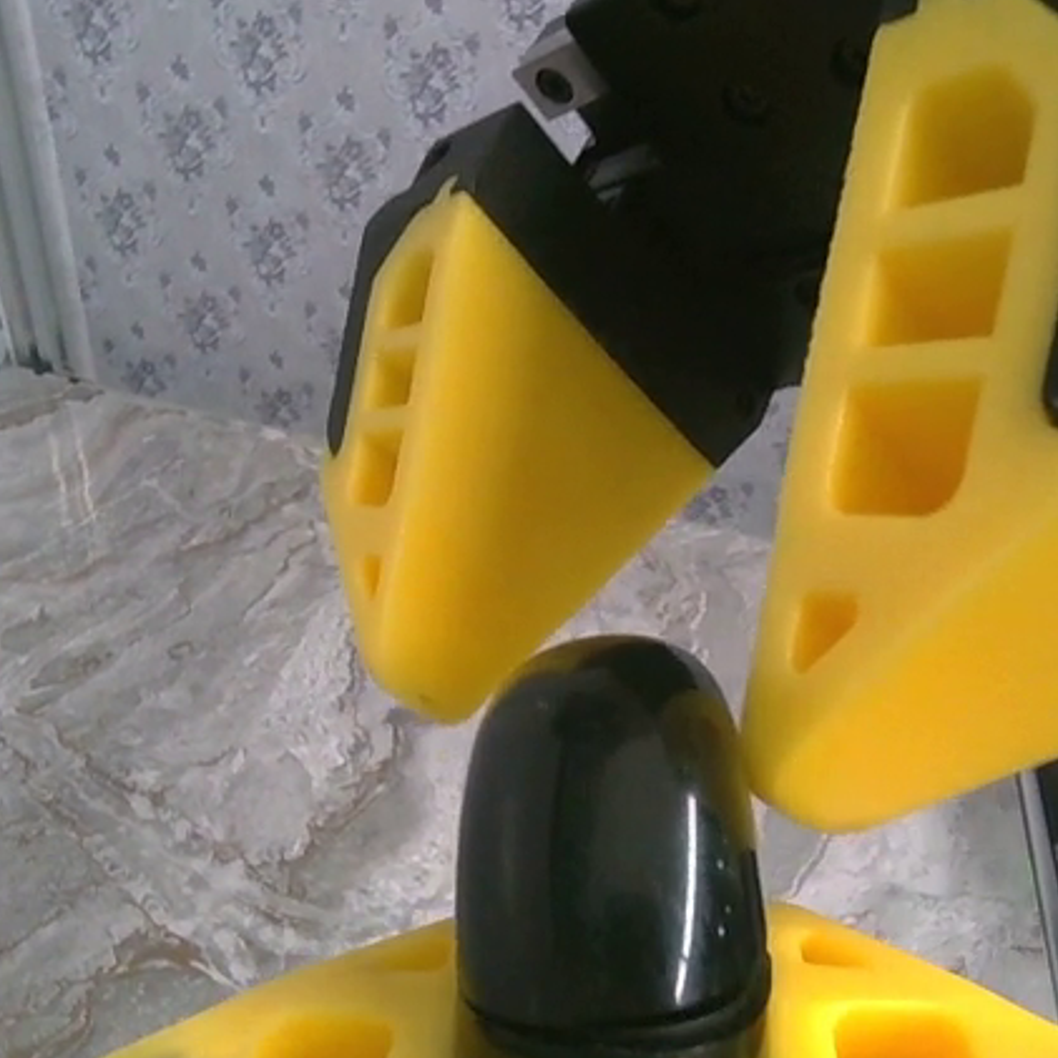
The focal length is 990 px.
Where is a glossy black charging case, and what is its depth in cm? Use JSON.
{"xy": [611, 926], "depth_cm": 5.7}
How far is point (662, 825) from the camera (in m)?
0.061
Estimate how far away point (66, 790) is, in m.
0.428
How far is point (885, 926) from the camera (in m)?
0.431
